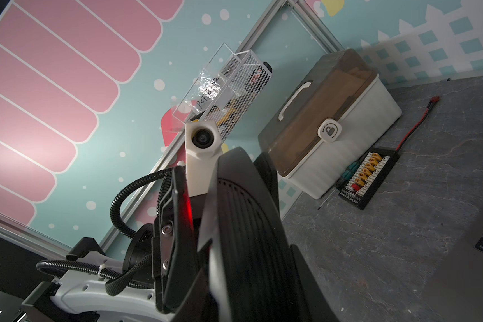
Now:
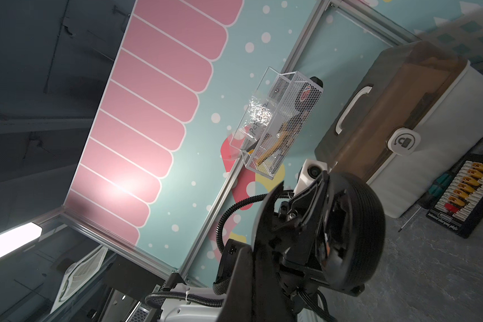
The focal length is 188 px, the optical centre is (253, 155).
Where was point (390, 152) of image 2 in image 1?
[319, 139]
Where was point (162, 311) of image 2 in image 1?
[59, 287]
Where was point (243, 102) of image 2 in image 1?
[192, 74]
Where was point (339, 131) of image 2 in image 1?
[281, 118]
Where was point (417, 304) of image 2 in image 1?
[324, 264]
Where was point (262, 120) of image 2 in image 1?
[210, 95]
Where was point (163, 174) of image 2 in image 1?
[82, 139]
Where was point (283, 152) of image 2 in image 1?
[228, 128]
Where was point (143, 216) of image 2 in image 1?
[46, 188]
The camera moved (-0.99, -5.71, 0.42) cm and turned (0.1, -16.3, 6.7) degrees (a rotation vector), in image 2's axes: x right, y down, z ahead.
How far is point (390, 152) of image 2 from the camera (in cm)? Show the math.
Match in image 1: (319, 139)
Lens distortion: small
Without the rotation = (319, 139) rotated by (-0.1, 16.3, -6.7) degrees = (385, 125)
Parallax in y = 125 - 152 = -27 px
Pixels from centre = 125 - 155 = -30 px
Depth = (focal length * move down - pixels from centre * move ahead) / parallax = (188 * (-5.71) - (-30) * 0.42) / (-27) = (-1073.48 - (-12.6)) / (-27) = -1060.88 / (-27) = 39.3 cm
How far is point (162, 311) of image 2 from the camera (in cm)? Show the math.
Match in image 1: (59, 287)
Lens distortion: small, but non-square pixels can throw off triangulation
Estimated depth ~ 33.5 cm
